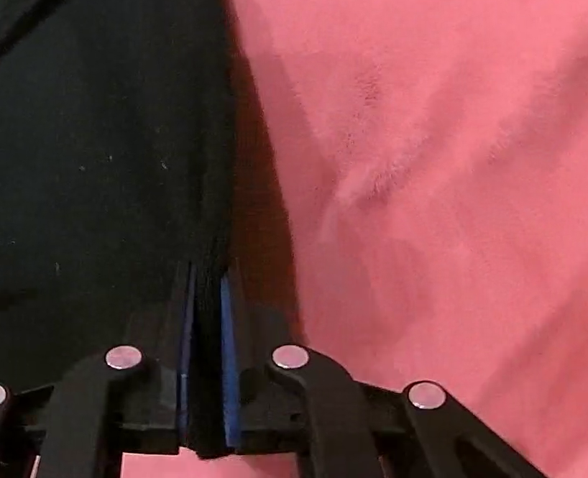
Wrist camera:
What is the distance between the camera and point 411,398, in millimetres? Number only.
75

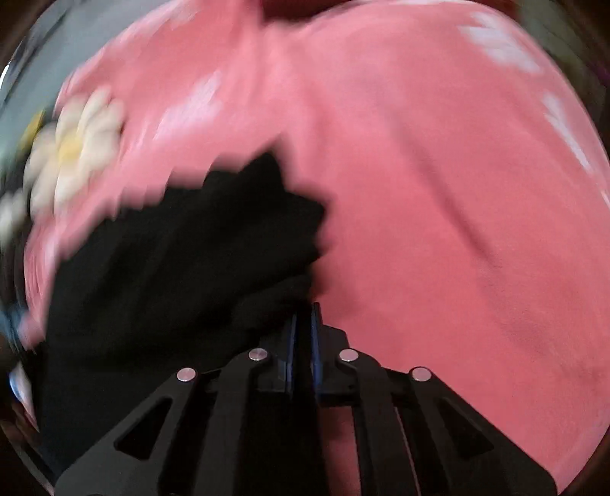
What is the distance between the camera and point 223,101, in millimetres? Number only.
457

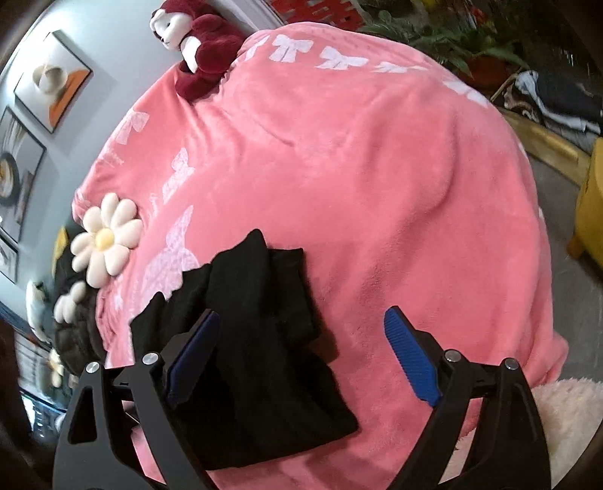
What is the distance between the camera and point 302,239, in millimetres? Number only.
272

